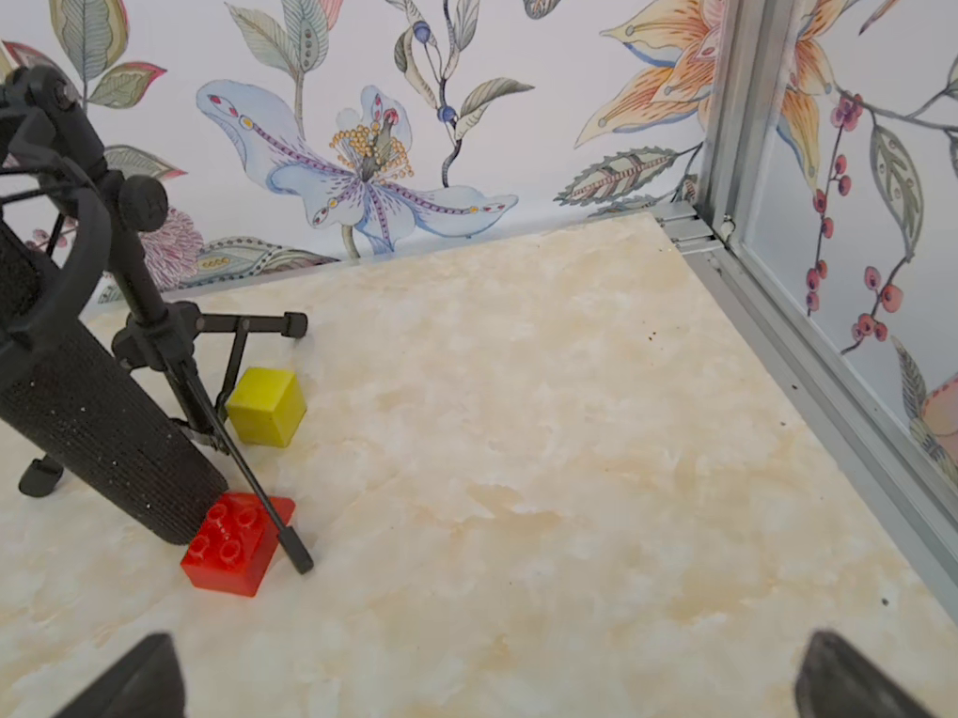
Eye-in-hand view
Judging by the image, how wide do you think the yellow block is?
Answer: 1.6 in
